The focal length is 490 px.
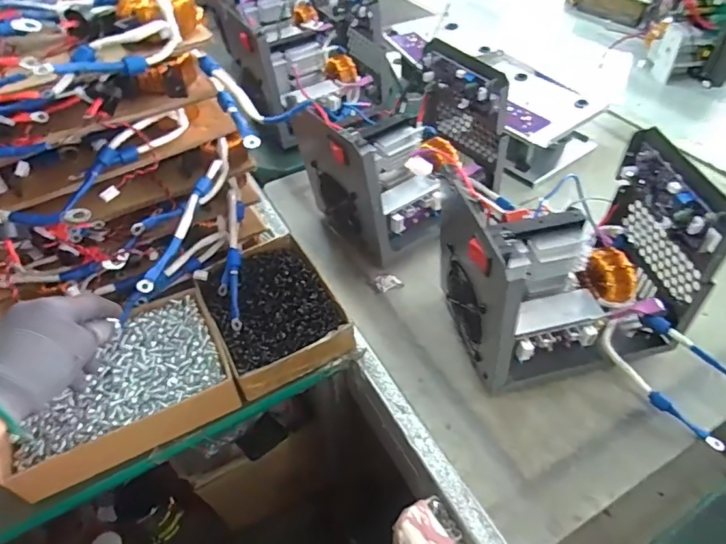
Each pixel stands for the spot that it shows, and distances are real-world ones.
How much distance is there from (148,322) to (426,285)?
321 mm

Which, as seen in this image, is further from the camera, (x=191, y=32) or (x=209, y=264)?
(x=209, y=264)

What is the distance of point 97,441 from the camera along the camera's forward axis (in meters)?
0.452

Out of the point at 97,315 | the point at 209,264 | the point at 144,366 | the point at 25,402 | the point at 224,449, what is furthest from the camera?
the point at 224,449

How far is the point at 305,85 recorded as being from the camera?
0.835m

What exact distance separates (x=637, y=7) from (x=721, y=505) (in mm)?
1015

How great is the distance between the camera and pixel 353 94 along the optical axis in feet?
2.732

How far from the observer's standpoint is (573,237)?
1.629ft

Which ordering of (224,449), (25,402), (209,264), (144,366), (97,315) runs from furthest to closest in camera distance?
(224,449) > (209,264) > (144,366) > (97,315) > (25,402)

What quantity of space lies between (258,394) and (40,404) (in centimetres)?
19.7

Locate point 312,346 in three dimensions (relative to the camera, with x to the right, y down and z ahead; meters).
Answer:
(-0.052, 0.076, 0.505)

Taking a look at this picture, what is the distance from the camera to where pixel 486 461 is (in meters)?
0.463

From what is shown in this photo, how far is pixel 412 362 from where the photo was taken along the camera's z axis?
0.537 metres

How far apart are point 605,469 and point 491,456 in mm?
101

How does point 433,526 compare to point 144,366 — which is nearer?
point 433,526

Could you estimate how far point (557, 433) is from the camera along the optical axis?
474 mm

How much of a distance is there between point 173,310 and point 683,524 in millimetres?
527

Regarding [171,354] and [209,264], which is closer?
[171,354]

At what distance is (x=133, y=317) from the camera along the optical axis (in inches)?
21.06

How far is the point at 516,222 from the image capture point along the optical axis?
49.7 centimetres

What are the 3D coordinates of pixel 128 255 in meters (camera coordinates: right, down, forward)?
(-0.251, -0.018, 0.531)

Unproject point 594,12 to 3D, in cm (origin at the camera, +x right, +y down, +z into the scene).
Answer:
(51.4, -57.6, 109.8)

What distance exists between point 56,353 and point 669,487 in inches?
23.19
